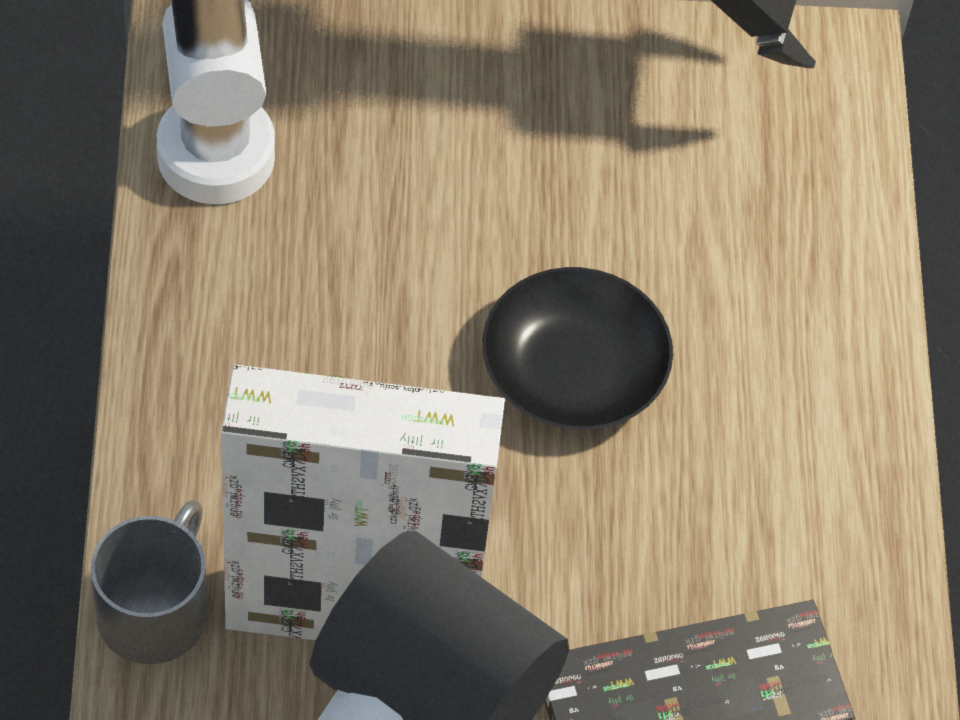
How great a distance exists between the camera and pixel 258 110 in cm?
247.6

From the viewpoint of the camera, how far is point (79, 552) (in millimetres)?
3079

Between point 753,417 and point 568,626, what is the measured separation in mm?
244

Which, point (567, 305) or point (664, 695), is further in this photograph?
point (567, 305)

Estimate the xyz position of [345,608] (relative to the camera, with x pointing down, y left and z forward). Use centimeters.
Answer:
(13.9, 7.5, 166.8)

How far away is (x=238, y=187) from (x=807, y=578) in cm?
56.4

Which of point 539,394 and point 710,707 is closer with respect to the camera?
point 710,707

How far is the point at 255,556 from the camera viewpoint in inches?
84.93

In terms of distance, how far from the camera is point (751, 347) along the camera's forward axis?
2425mm

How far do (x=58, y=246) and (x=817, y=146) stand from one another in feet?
3.458

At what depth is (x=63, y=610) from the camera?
119.82 inches

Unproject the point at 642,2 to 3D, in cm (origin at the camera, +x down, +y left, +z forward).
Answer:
(-31.2, -14.2, 260.6)

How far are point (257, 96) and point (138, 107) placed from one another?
191mm

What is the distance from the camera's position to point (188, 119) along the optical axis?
237.0 cm

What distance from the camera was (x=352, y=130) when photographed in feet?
8.249

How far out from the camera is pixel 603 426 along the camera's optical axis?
2341 mm
